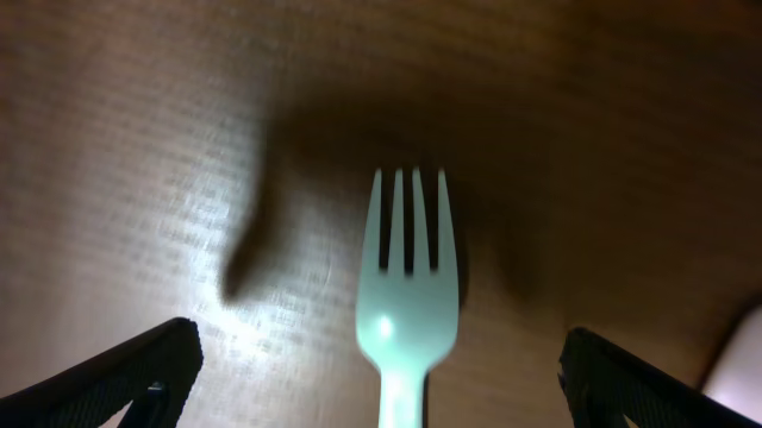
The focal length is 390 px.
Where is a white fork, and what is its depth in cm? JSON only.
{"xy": [406, 302], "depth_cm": 9.7}
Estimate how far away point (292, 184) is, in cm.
9.7
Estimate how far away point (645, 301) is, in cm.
10.5
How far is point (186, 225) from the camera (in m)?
0.10
